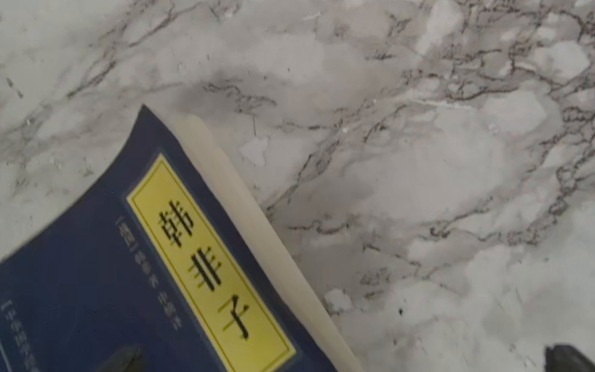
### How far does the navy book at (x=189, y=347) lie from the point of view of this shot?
~0.169m

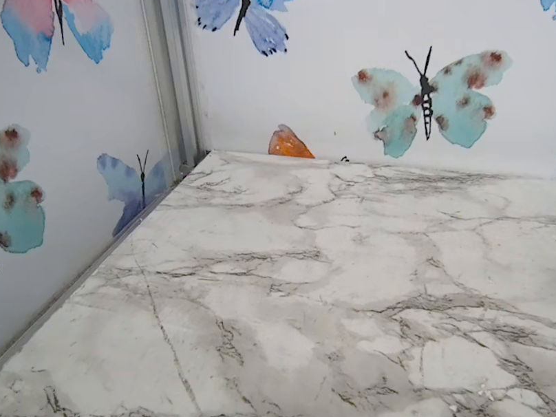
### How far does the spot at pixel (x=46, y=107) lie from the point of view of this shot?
~0.397m

